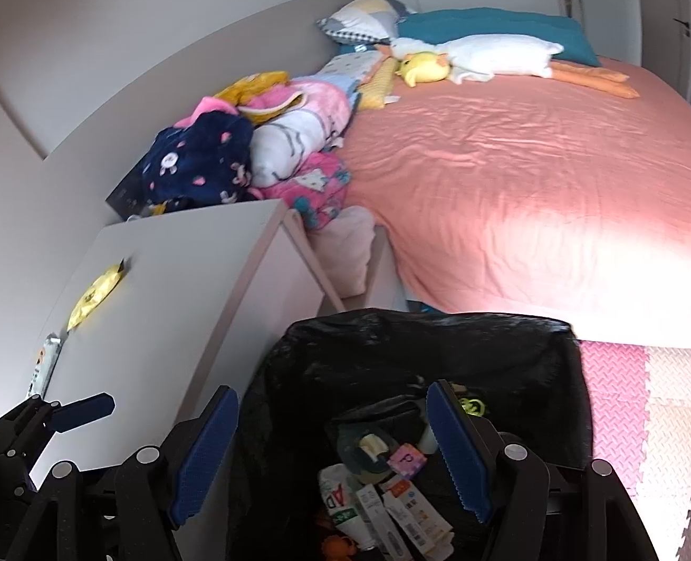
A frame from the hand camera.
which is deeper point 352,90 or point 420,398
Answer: Point 352,90, by depth.
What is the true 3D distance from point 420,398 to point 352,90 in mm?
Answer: It comes to 1054 mm.
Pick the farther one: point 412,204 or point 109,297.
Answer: Farther: point 412,204
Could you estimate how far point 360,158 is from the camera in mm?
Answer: Depth: 849 mm.
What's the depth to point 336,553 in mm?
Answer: Looks like 334 mm.
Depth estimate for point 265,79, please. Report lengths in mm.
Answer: Close to 774 mm.
